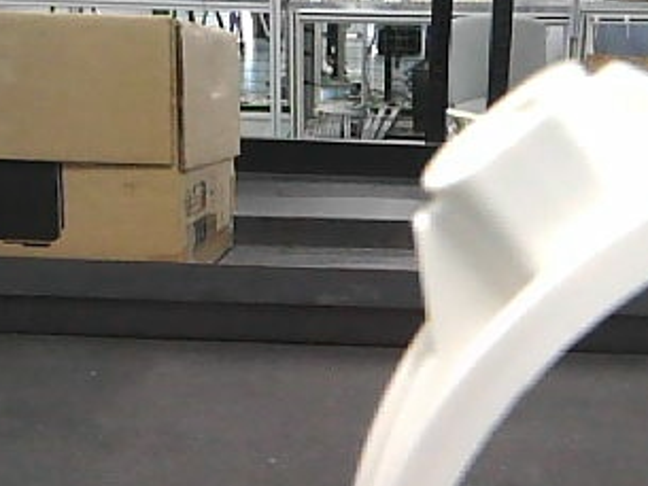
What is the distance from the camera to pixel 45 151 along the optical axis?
3.116ft

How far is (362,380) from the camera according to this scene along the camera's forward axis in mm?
881

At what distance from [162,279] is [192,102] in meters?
0.163

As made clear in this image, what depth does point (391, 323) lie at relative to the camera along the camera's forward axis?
0.937 meters

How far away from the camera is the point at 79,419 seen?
0.821m

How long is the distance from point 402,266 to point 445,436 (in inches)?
39.67

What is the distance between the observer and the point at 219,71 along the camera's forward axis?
1057mm

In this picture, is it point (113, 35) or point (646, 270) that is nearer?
point (646, 270)

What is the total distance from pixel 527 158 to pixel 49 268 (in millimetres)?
900

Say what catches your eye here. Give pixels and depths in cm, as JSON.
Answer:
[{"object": "white curved PVC pipe", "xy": [610, 189], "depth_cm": 8.4}]

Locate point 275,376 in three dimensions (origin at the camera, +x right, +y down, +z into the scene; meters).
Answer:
(-0.042, 0.114, 0.892)

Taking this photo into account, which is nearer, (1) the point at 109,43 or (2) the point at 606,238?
(2) the point at 606,238

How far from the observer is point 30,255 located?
97.2cm

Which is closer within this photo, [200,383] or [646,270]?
[646,270]

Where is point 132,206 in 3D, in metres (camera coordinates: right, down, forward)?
(-0.172, -0.032, 0.955)

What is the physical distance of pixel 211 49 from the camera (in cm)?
101.8

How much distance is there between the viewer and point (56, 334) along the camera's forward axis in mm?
978

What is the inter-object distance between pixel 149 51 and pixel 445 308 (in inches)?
33.71
